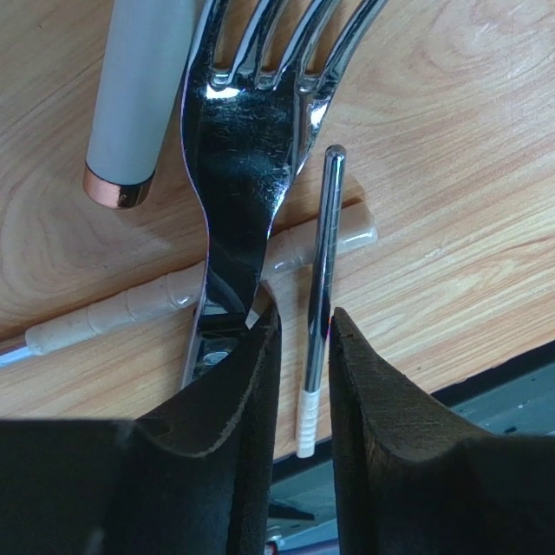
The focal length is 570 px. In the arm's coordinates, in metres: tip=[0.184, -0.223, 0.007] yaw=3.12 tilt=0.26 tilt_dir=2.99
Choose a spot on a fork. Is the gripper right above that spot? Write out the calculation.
Fork: at (254, 109)
Spot straight below the gripper: (302, 314)
Gap right in the image ≈ -0.010 m
Gap up in the image ≈ 0.073 m
Image right, in the arm's axes = (cos(yaw), sin(yaw)) = (cos(3.12), sin(3.12)) = (-1.000, 0.022)
Image up, in the arm's axes = (-sin(yaw), cos(yaw)) = (-0.022, -1.000)
Move = gap right × image right + gap up × image up = -0.010 × (-1.000, 0.022) + 0.073 × (-0.022, -1.000) = (0.008, -0.073) m
Target = tip + move = (0.184, -0.223) + (0.008, -0.073) = (0.192, -0.296) m
Distance to move = √(0.008² + (-0.073)²) = 0.073 m
Lined up (within 0.02 m)? 0.073 ≥ 0.02, so no
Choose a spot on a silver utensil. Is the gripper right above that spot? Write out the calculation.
Silver utensil: at (336, 153)
Spot straight below the gripper: (302, 314)
Gap right in the image ≈ 0.006 m
Gap up in the image ≈ 0.058 m
Image right, in the arm's axes = (cos(yaw), sin(yaw)) = (cos(3.12), sin(3.12)) = (-1.000, 0.022)
Image up, in the arm's axes = (-sin(yaw), cos(yaw)) = (-0.022, -1.000)
Move = gap right × image right + gap up × image up = 0.006 × (-1.000, 0.022) + 0.058 × (-0.022, -1.000) = (-0.007, -0.058) m
Target = tip + move = (0.184, -0.223) + (-0.007, -0.058) = (0.177, -0.281) m
Distance to move = √((-0.007)² + (-0.058)²) = 0.058 m
Lined up (within 0.02 m)? 0.058 ≥ 0.02, so no
